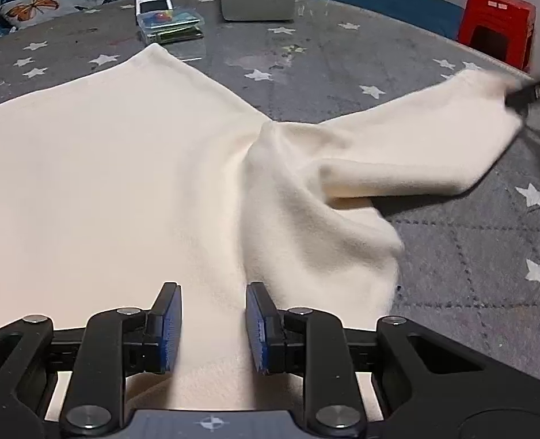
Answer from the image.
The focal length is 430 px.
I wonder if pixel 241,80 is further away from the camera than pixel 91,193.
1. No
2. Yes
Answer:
2
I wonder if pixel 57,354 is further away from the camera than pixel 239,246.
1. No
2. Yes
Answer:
1
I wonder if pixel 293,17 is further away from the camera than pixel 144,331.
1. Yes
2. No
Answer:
1
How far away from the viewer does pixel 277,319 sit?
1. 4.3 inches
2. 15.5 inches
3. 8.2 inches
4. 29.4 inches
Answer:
1
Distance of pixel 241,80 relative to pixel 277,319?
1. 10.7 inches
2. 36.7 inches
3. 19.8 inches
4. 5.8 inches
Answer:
1
